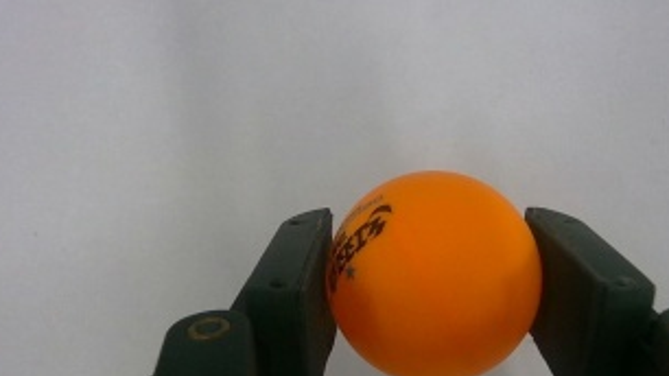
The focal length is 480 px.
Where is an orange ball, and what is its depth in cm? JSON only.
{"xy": [431, 285], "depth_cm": 7.9}
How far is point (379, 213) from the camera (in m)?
0.085
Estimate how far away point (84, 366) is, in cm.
16.9
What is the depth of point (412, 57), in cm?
15.9
